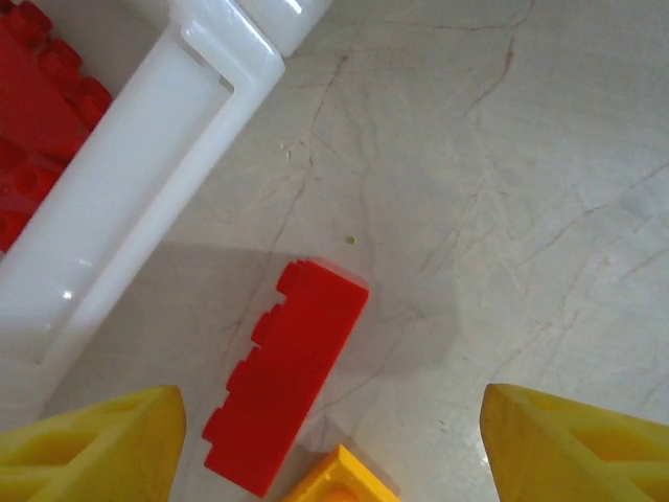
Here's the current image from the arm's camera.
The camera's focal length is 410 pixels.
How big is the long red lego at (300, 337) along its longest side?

0.06 m

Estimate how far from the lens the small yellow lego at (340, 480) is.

0.13 m

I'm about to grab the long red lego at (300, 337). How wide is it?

0.02 m

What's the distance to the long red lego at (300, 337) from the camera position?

0.11 m

